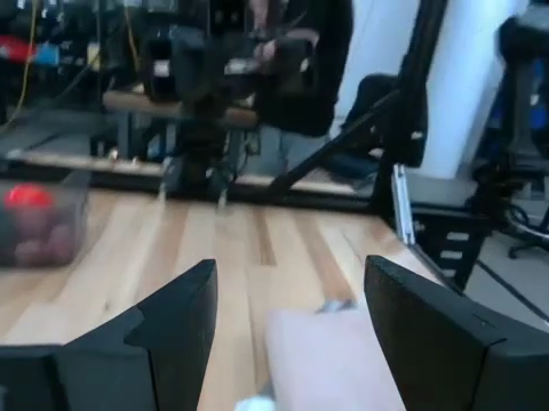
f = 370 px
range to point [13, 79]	3.5 metres
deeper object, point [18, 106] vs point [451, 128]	Point [451, 128]
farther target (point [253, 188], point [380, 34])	Point [380, 34]
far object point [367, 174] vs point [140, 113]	Point [367, 174]
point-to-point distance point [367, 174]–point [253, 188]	1.9 metres
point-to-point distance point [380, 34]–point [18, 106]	3.7 metres
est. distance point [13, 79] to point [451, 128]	4.5 metres
